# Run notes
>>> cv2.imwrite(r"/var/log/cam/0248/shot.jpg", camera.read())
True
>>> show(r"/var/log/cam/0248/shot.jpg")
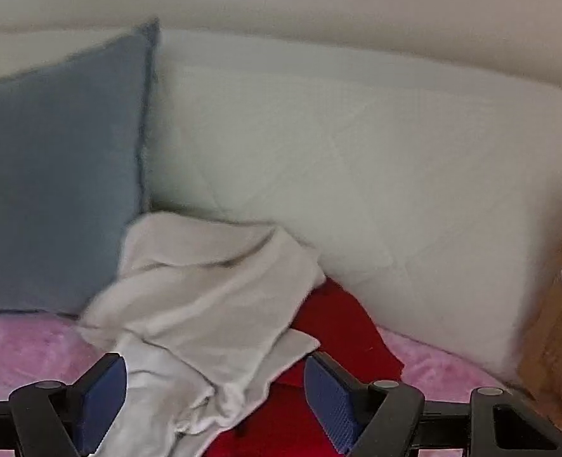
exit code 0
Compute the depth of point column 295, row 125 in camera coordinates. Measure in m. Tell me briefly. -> I'd estimate 0.589 metres.
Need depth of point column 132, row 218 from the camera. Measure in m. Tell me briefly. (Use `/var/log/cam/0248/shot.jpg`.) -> Close to 0.645 metres.
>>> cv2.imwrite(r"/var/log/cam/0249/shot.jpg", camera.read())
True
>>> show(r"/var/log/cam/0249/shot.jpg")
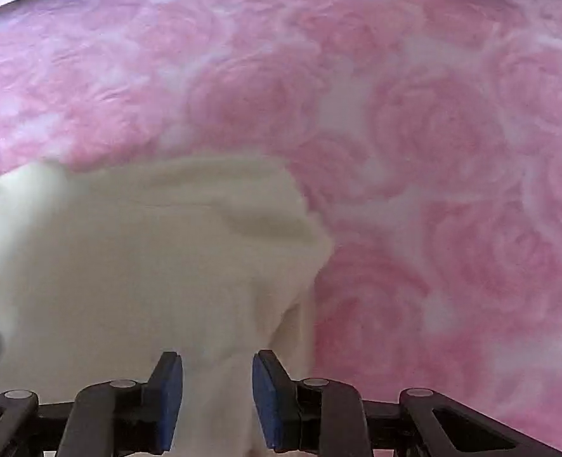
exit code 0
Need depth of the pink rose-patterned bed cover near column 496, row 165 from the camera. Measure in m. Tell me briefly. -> 0.316 metres, roughly.
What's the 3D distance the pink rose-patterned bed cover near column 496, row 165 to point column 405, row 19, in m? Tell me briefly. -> 0.194 metres or so.
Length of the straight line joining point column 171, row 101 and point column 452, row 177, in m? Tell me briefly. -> 0.231 metres
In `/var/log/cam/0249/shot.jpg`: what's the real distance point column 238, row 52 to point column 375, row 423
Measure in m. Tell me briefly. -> 0.386 metres
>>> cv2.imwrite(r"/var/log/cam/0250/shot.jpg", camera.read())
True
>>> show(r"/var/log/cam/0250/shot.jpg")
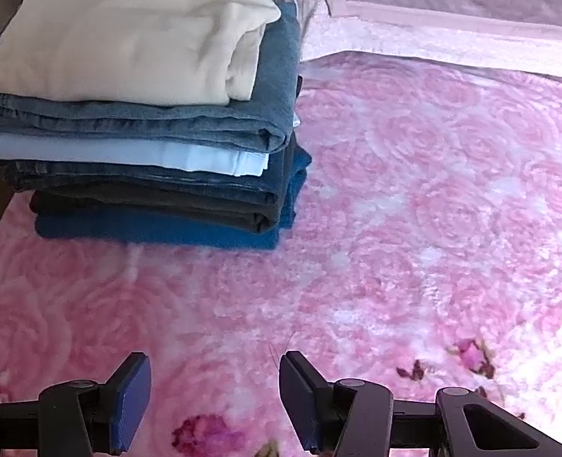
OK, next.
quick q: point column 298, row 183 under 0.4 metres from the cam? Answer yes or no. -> no
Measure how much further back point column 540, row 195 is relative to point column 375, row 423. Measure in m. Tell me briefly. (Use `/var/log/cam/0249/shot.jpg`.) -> It's 0.209 metres deeper.
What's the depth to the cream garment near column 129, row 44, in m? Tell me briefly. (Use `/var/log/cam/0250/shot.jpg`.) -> The camera is 0.350 metres from the cream garment near column 129, row 44.
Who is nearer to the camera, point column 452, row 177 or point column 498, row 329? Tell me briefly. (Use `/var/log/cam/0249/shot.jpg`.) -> The closer one is point column 498, row 329.
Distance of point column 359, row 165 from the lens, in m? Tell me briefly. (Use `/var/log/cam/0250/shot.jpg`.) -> I'd say 0.609 metres.
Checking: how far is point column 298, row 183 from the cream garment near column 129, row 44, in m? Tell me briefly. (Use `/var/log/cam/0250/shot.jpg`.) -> Roughly 0.259 metres in a straight line.
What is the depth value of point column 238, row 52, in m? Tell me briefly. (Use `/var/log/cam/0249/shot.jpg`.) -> 0.414 metres, roughly.
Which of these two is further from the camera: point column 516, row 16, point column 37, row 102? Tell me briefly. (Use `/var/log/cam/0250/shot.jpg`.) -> Farther: point column 516, row 16
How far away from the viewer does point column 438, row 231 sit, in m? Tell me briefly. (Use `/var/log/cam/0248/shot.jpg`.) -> 0.543 metres.
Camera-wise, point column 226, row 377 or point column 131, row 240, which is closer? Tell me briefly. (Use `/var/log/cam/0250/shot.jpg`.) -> The closer one is point column 226, row 377.
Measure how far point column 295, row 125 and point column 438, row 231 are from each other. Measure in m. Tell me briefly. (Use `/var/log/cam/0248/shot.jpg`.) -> Looks like 0.218 metres.
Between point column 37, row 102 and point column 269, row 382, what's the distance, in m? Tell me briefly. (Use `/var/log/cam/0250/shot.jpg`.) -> It comes to 0.328 metres.
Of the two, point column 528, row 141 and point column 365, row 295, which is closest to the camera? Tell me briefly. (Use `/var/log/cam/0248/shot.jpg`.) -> That would be point column 528, row 141.
